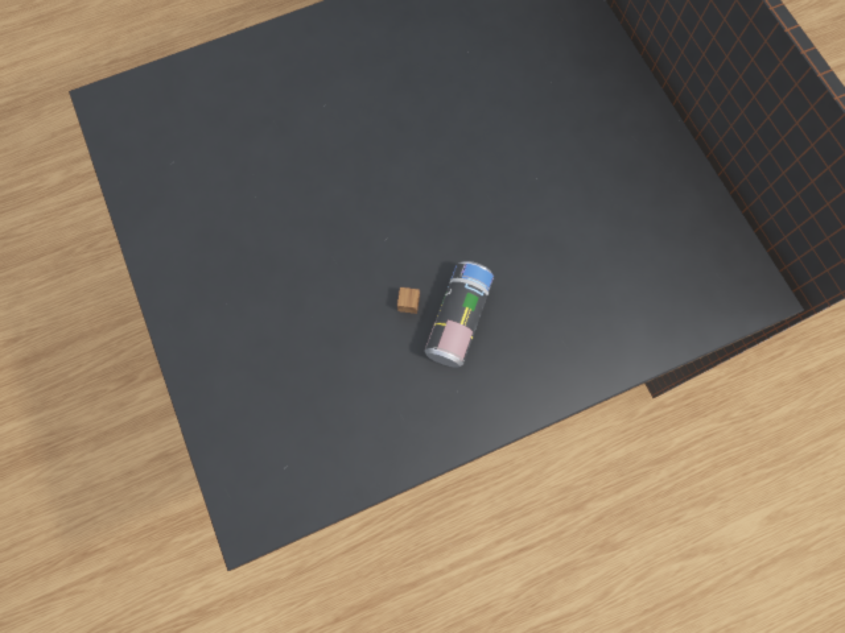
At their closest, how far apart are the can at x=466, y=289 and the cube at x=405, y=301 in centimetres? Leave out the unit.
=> 3
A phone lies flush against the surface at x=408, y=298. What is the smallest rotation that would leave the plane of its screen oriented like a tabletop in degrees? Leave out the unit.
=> 1
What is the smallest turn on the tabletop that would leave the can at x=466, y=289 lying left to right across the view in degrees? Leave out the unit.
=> 70
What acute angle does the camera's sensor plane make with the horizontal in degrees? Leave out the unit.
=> 17
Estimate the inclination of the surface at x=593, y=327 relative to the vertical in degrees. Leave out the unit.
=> 90
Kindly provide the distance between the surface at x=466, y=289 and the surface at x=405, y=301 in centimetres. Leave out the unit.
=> 8
